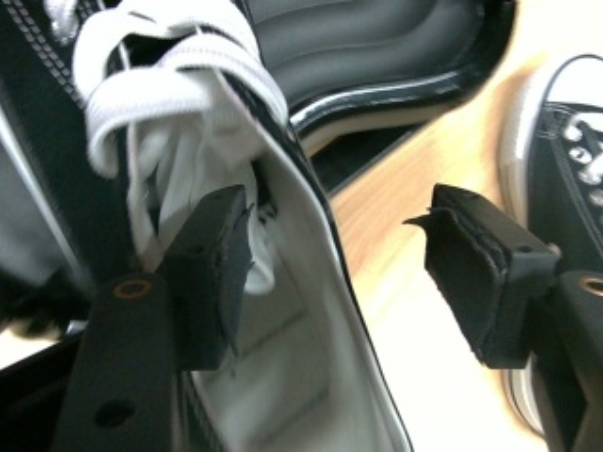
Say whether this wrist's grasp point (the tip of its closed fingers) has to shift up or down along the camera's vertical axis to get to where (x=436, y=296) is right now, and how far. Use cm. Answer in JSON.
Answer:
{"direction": "down", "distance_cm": 4.5}

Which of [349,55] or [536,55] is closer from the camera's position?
[349,55]

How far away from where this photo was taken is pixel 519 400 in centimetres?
23.9

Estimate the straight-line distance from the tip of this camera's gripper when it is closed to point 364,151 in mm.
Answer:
180

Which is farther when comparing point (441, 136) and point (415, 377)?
point (441, 136)

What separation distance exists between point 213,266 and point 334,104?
0.415ft

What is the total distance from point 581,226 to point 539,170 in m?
0.05

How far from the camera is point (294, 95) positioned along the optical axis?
188 mm

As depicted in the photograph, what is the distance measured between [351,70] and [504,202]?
16.2cm

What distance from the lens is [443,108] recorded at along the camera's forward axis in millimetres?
194

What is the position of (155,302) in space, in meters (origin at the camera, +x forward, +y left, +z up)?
(0.070, 0.025, -0.013)

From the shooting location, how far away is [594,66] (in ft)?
0.85

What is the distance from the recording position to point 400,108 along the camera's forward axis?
18.8 centimetres

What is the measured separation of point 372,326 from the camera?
26.3cm

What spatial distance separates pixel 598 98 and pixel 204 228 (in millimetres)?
275

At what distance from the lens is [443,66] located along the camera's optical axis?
0.636 ft

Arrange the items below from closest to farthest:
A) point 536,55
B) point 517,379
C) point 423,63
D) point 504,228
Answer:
1. point 504,228
2. point 423,63
3. point 517,379
4. point 536,55

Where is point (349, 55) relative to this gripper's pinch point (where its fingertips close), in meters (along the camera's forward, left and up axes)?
(0.085, -0.011, 0.084)

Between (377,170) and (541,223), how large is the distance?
10.9 centimetres

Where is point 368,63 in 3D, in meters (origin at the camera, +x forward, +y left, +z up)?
(0.195, -0.032, 0.078)

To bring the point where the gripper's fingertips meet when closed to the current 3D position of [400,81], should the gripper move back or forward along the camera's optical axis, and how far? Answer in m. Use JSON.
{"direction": "forward", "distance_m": 0.076}

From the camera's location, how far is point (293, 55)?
0.634ft

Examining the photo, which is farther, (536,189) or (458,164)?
(458,164)

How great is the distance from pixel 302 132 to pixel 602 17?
1.019 ft

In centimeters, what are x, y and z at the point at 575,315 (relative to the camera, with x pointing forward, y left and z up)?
(6.5, -4.4, -1.5)

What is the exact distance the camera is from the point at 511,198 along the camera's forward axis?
27.3cm

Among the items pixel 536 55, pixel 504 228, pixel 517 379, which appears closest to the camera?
pixel 504 228
